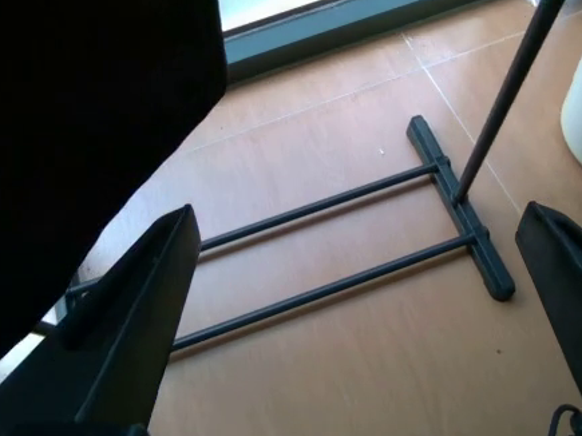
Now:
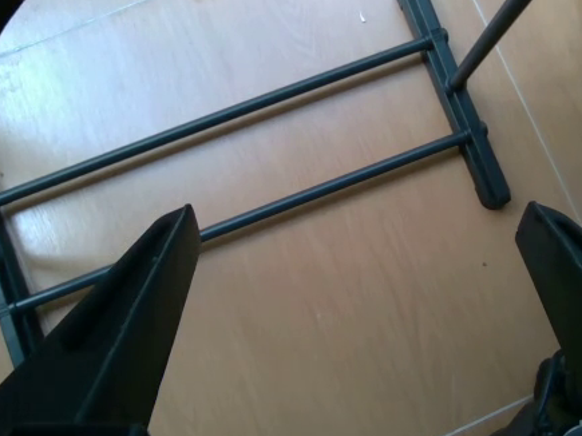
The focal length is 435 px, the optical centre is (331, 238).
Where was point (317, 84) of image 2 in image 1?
[345, 199]
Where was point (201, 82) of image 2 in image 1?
[253, 199]
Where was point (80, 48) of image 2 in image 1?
[165, 176]
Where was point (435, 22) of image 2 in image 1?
[439, 151]
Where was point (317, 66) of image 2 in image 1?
[346, 186]
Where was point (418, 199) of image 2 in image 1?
[432, 291]
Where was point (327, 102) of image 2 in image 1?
[353, 213]
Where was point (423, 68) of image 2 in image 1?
[432, 187]
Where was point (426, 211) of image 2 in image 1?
[440, 302]
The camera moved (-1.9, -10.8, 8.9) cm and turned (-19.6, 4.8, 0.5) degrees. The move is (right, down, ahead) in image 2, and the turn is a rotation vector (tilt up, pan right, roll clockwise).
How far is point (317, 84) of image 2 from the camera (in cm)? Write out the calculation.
Same point in image 1: (345, 199)
Lens distortion: small
With the camera's turn undone = (345, 199) rotated by (19.6, -4.8, -0.5) degrees = (307, 38)
Disparity in y = 38 − 84 = -46 px
Pixels from centre = 38 − 238 = -200 px
Depth = (focal length × move down − pixels from centre × move ahead) / disparity = (435 × (-10.8) − (-200) × 8.9) / (-46) = (-4698 − (-1780)) / (-46) = -2918 / (-46) = 63.4 cm
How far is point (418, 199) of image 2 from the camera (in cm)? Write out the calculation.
Same point in image 1: (432, 291)
Lens distortion: small
With the camera's turn undone = (432, 291) rotated by (19.6, -4.8, -0.5) degrees = (395, 140)
Disparity in y = 140 − 199 = -59 px
Pixels from centre = 140 − 238 = -98 px
Depth = (focal length × move down − pixels from centre × move ahead) / disparity = (435 × (-10.8) − (-98) × 8.9) / (-59) = (-4698 − (-872.2)) / (-59) = -3825.8 / (-59) = 64.8 cm
